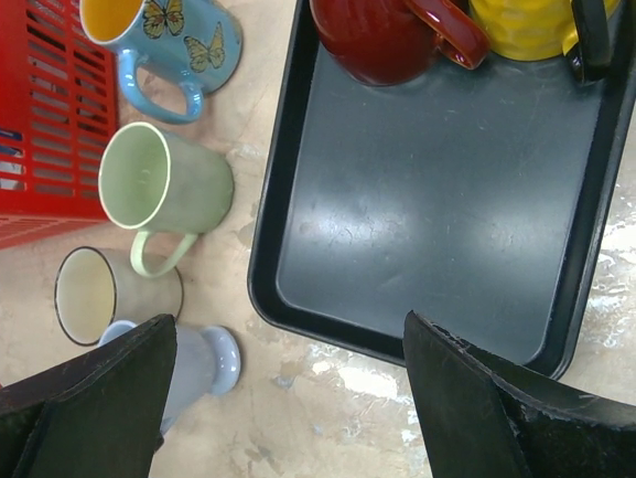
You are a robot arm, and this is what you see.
Operator: Which lies at a greater distance from the gripper's fingertips, the handle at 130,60 or the white cup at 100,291?
[1] the white cup [2] the handle
Robot: 1
Operator: Select whichever is farther from the gripper's fingertips, the green mug at 144,199 or the black tray at 445,195.
[1] the black tray [2] the green mug
Robot: 2
Operator: Can you tell me if the white cup is right or left of the red mug at 385,41 in this shot?
[1] left [2] right
Robot: 1
Operator: In the image, is the green mug at 144,199 up or down from the red mug at 385,41?
[1] up [2] down
Robot: 2
